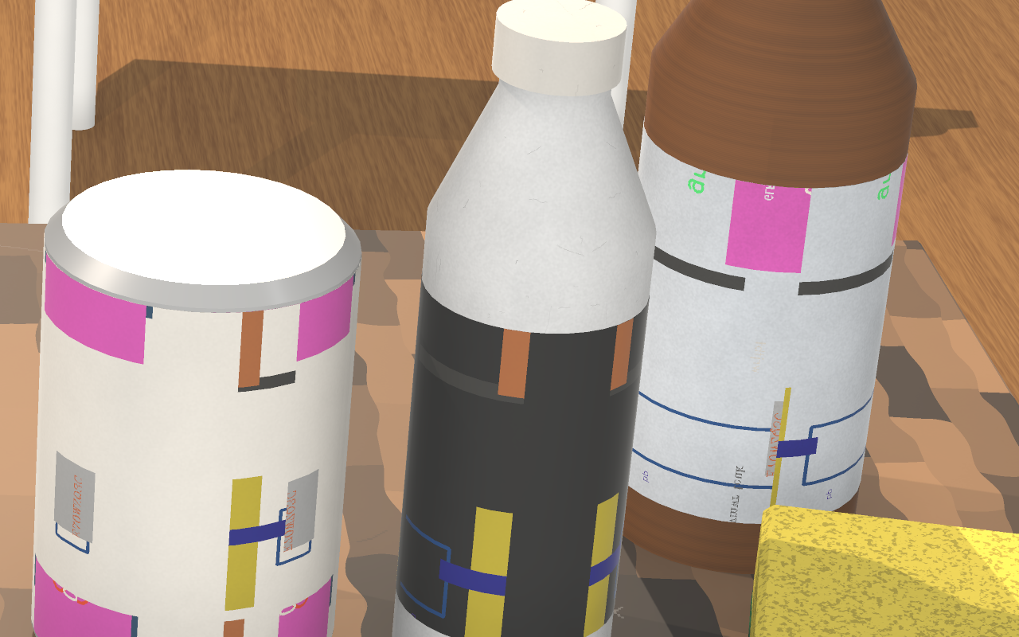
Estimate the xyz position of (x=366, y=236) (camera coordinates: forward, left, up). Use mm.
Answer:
(1101, 44, 25)

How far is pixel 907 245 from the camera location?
113.1 centimetres

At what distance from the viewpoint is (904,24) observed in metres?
3.233

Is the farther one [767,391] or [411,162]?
[411,162]

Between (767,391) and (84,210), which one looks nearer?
(84,210)

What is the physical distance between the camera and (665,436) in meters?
0.917

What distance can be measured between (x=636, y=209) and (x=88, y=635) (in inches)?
6.45

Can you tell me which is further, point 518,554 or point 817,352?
point 817,352

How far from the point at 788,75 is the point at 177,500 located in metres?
0.186

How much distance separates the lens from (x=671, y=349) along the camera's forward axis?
907 mm

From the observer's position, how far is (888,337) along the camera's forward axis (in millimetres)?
1067

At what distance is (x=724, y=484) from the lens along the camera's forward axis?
0.914 metres

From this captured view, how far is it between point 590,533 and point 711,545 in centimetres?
8.5

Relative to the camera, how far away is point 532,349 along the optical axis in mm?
817

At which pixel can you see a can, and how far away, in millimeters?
(193, 409), 805 millimeters

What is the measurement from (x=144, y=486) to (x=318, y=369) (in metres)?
0.048

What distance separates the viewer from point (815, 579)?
86.4 cm

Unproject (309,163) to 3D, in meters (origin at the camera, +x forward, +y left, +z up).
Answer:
(2.816, 0.159, 0.123)
